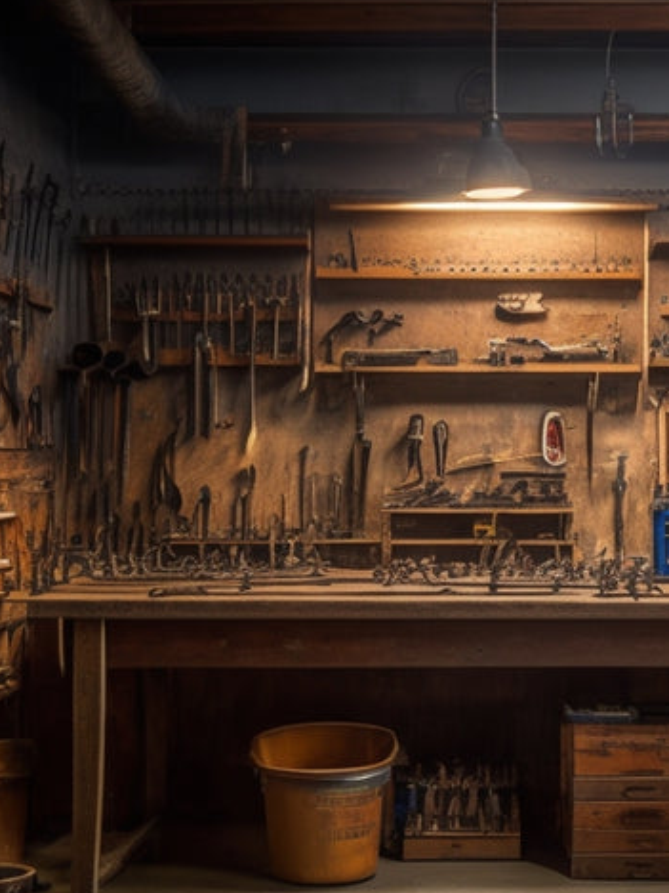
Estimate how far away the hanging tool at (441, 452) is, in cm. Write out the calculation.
Edges: (440, 419), (440, 478)
Actual size parallel to the image plane ≈ 29.4 cm
Apparent size = 478 - 419 = 59 px
Focal length ≈ 1300 px
Distance = focal length · actual size / apparent size = 1300 · 29.4 / 59 = 647.8 cm
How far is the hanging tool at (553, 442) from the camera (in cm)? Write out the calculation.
Edges: (552, 410), (553, 467)
Actual size parallel to the image plane ≈ 28.2 cm
Apparent size = √((553 - 552)² + (467 - 410)²) = 57 px
Distance = focal length · actual size / apparent size = 1300 · 28.2 / 57 = 643.2 cm
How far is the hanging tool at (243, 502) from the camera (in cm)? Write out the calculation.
Edges: (248, 464), (240, 539)
Actual size parallel to the image plane ≈ 36.9 cm
Apparent size = √((248 - 240)² + (539 - 464)²) = 75 px
Distance = focal length · actual size / apparent size = 1300 · 36.9 / 75 = 639.6 cm
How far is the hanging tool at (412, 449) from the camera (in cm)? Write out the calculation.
Edges: (414, 413), (413, 484)
Actual size parallel to the image plane ≈ 35.0 cm
Apparent size = √((414 - 413)² + (484 - 413)²) = 71 px
Distance = focal length · actual size / apparent size = 1300 · 35.0 / 71 = 640.8 cm
